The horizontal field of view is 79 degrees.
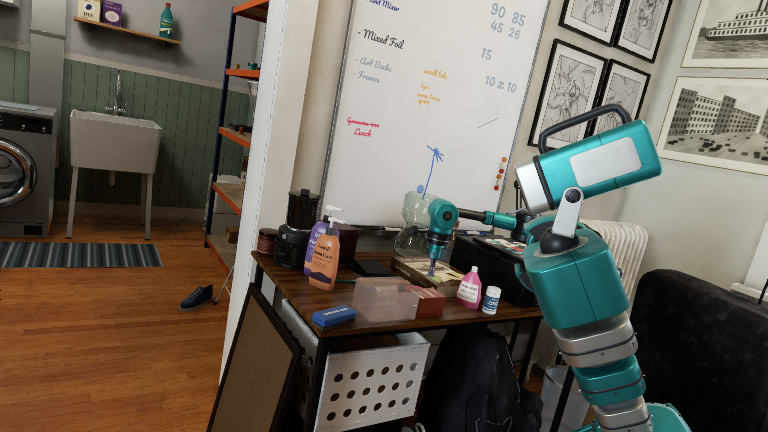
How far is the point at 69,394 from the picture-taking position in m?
1.77

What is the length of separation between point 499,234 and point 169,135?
2997 millimetres

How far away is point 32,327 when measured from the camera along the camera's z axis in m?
2.15

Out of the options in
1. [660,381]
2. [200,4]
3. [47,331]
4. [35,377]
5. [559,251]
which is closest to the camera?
[559,251]

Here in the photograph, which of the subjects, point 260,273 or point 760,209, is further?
point 760,209

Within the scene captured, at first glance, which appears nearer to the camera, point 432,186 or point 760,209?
point 432,186

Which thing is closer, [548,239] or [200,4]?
[548,239]

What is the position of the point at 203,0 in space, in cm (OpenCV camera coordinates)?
(-148.5, -177.3, 383.4)

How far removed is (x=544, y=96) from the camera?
2.27 metres

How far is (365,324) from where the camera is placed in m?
1.19

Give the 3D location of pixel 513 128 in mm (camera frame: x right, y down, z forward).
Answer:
(616, -416, 2216)

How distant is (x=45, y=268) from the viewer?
277.2cm

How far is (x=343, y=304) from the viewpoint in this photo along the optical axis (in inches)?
50.55

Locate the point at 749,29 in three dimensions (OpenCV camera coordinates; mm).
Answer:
(1846, -942, 2353)

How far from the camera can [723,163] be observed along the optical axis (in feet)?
7.93

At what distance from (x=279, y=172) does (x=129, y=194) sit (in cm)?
288.0

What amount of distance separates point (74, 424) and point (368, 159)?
4.645 feet

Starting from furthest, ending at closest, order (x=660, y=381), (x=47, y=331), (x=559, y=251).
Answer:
(x=47, y=331)
(x=660, y=381)
(x=559, y=251)

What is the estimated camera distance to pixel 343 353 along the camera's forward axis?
1233 mm

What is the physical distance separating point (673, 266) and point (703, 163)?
0.58 meters

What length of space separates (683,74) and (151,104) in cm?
380.0

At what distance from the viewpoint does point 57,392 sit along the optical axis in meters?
1.77

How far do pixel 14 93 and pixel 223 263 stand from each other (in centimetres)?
200.3
